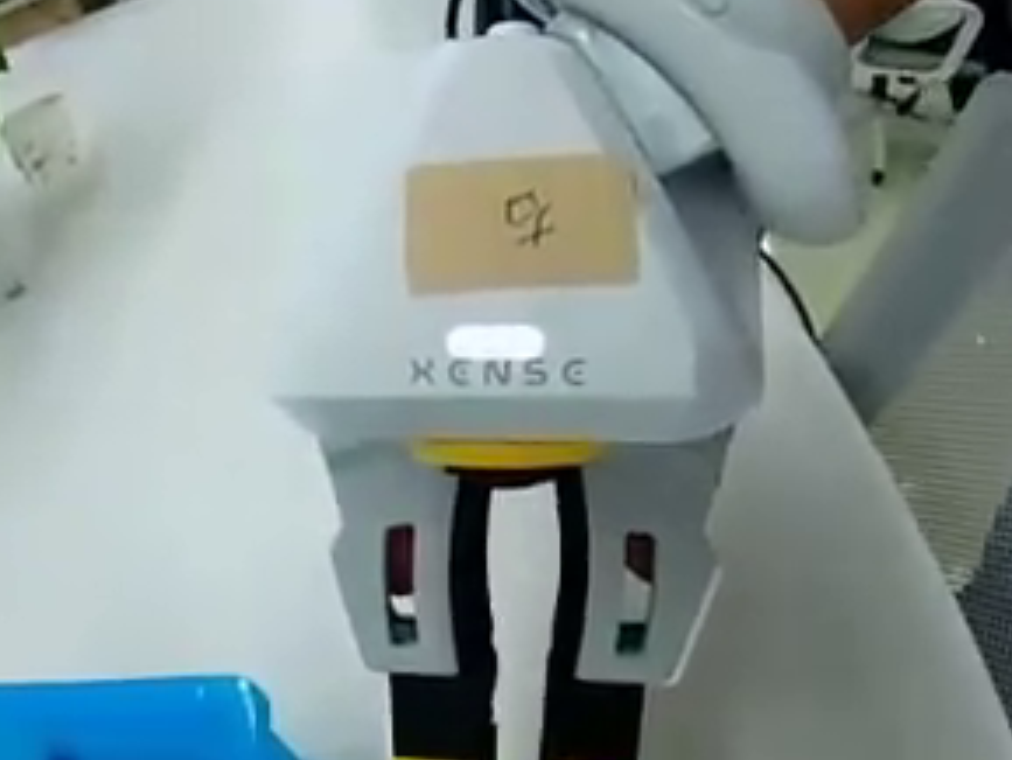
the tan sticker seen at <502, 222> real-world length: 1 inch.
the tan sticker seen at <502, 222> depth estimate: 3 inches.
